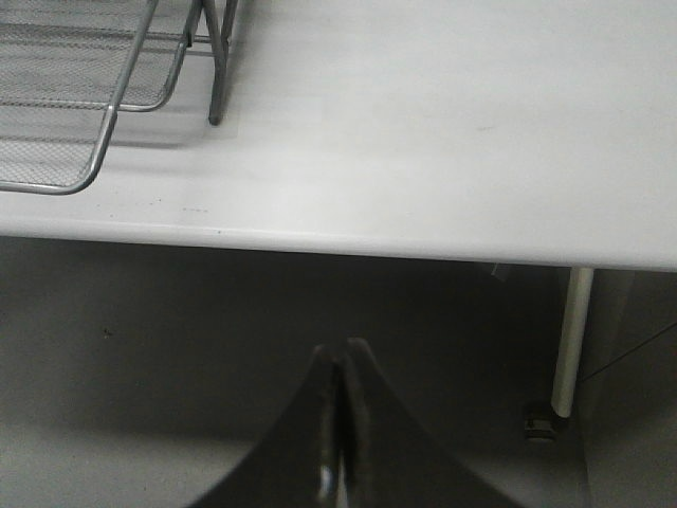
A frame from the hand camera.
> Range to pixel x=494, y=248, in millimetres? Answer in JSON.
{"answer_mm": 417}
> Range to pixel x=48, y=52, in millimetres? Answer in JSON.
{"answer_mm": 513}
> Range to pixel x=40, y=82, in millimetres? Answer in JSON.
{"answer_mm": 494}
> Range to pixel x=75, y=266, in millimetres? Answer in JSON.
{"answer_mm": 1250}
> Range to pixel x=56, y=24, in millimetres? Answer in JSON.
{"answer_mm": 526}
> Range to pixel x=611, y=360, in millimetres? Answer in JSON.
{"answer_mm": 823}
